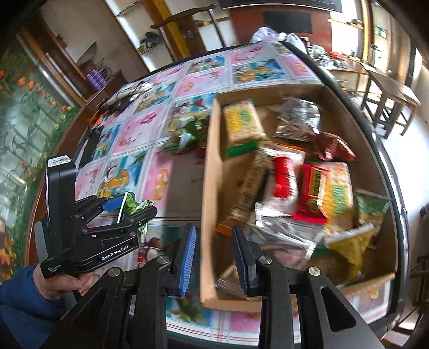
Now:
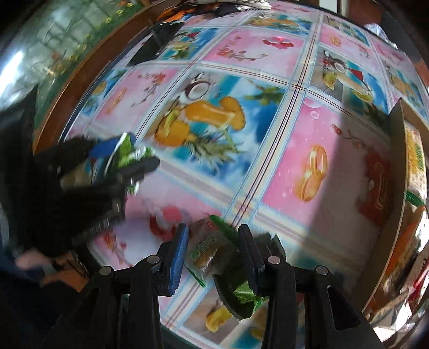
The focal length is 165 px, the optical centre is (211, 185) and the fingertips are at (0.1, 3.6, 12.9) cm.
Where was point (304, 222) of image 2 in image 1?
[160, 210]
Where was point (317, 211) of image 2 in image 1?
[166, 200]
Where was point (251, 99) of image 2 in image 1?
[132, 165]
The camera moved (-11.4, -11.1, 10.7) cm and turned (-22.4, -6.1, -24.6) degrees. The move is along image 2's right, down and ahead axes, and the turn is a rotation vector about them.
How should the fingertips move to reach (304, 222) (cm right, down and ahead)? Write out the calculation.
Same point in image 1: (160, 210)
Lens distortion: too large to triangulate
Estimated depth ≈ 11.8 cm
Right of the camera ≈ 7.6 cm
Down from the camera ≈ 3.1 cm
From the fingertips = (right, down, depth) - fingertips = (7.6, 3.1, 11.8) - (0.1, 3.6, 12.9) = (7.5, -0.5, -1.1) cm
Between the fingers? no
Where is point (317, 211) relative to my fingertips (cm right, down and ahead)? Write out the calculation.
Same point in image 1: (166, 200)
Lens distortion: too large to triangulate
Estimated depth ≈ 11.7 cm
Right of the camera ≈ 8.9 cm
Down from the camera ≈ 2.2 cm
From the fingertips = (right, down, depth) - fingertips = (8.9, 2.2, 11.7) - (0.1, 3.6, 12.9) = (8.8, -1.4, -1.2) cm
Between the fingers? no
